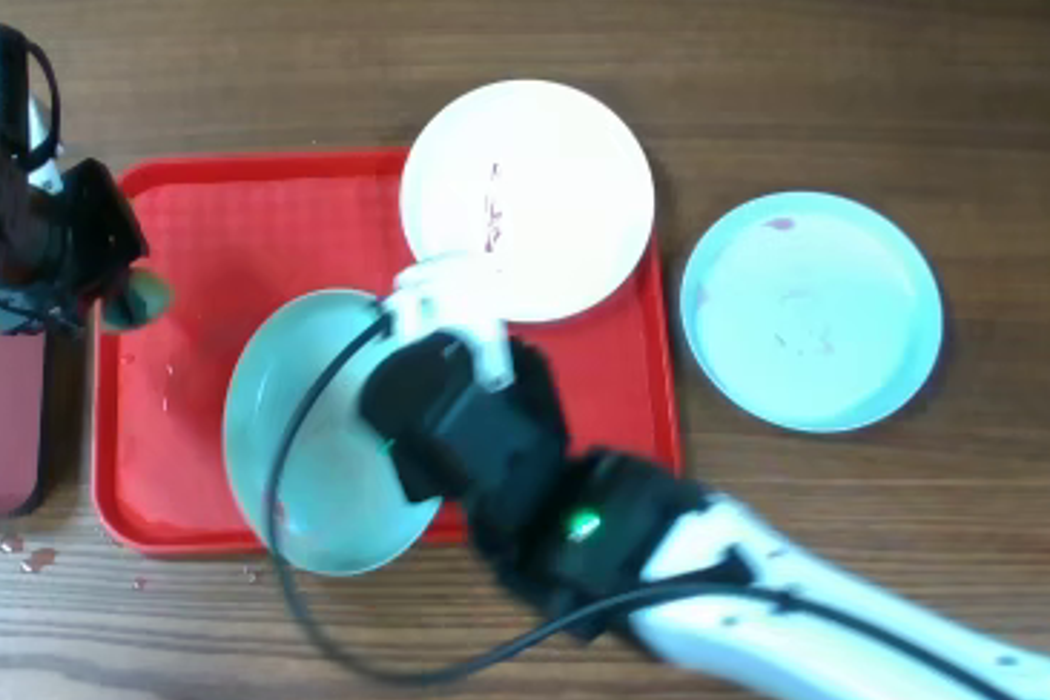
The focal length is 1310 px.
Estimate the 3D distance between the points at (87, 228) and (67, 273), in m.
0.032
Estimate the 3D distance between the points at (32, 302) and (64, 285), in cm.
2.9
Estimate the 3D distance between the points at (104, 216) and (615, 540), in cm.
37.2
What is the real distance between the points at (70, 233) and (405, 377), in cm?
24.0
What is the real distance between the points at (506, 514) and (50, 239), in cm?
29.8
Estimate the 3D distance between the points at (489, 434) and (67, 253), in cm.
28.7
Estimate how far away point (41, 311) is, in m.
0.761
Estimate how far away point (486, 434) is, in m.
0.576
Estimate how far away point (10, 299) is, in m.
0.765
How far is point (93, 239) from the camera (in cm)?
75.6
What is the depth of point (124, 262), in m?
0.753
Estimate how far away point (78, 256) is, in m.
0.740
